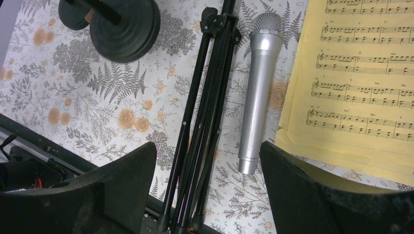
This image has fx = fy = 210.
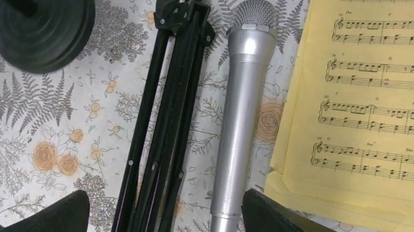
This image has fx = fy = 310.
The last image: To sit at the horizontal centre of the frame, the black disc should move right.
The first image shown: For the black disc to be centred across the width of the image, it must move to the right.
